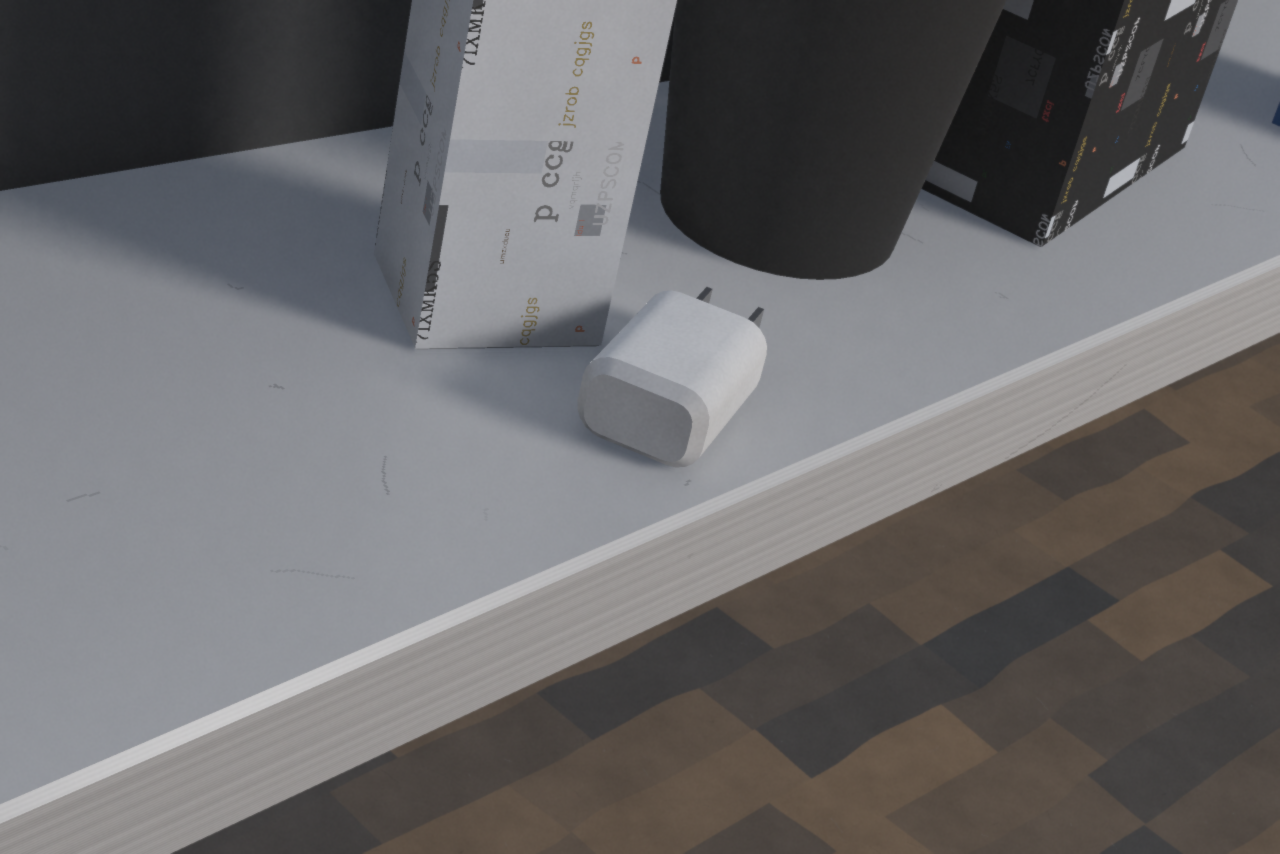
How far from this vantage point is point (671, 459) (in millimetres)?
489

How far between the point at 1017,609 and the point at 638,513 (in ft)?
4.831

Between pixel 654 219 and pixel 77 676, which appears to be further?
pixel 654 219

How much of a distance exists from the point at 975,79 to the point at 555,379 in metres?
0.156

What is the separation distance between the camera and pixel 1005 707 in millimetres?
1804

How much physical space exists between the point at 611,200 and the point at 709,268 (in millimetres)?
67

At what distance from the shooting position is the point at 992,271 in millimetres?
591

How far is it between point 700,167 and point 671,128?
0.015m

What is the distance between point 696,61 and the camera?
550 mm

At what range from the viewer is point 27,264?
0.509m

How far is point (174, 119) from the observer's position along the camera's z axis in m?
0.550

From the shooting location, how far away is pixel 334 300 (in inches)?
20.51

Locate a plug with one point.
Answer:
(673, 377)

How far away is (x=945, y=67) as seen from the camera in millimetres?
539

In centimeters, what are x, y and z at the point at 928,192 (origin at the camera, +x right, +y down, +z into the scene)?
(7.6, -6.2, 62.1)

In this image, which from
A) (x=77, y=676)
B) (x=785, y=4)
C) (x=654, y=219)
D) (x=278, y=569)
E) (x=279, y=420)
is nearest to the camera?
(x=77, y=676)

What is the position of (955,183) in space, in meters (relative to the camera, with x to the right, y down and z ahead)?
(0.082, -0.063, 0.614)

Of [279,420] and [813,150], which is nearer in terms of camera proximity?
[279,420]
